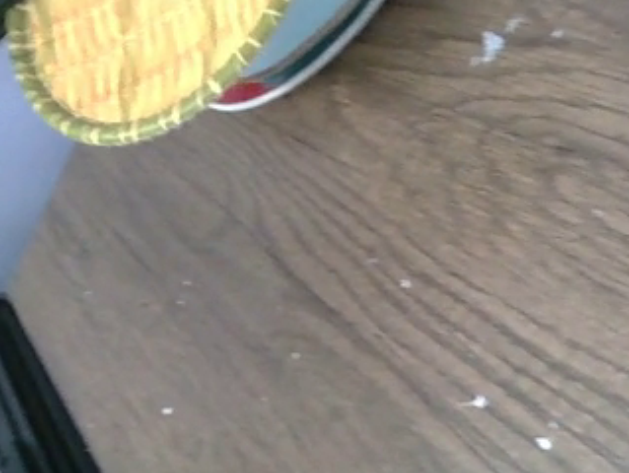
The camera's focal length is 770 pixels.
<question>Depth check: which is nearer the camera, the surface at column 0, row 115 or the surface at column 446, row 26? Reply in plain English.</question>
<answer>Between the surface at column 0, row 115 and the surface at column 446, row 26, the one closer to the camera is the surface at column 446, row 26.</answer>
<question>In terms of depth, which comes first from the camera: the surface at column 557, row 95 or the surface at column 6, row 142? Reply in plain English.</question>
<answer>Of the surface at column 557, row 95 and the surface at column 6, row 142, nearest the camera position is the surface at column 557, row 95.</answer>
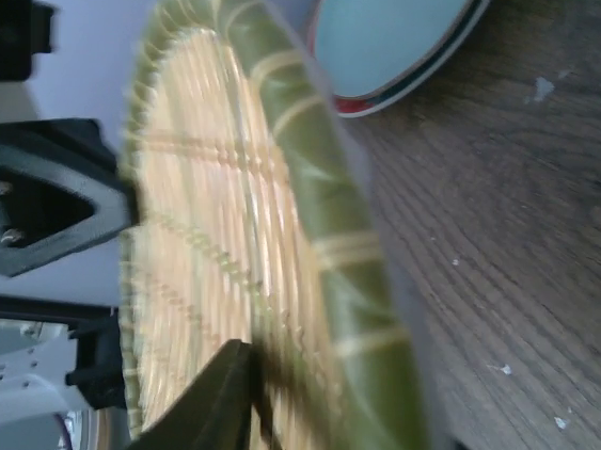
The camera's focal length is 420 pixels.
<question>Depth check: which is nearer the camera, the surface at column 395, row 167 or the surface at column 360, row 374? Reply in plain English.</question>
<answer>Between the surface at column 395, row 167 and the surface at column 360, row 374, the one closer to the camera is the surface at column 360, row 374.</answer>
<question>In terms of depth, which comes first from the camera: the surface at column 554, row 213 or the surface at column 373, row 269? Reply in plain English.</question>
<answer>Of the surface at column 554, row 213 and the surface at column 373, row 269, nearest the camera position is the surface at column 373, row 269.</answer>
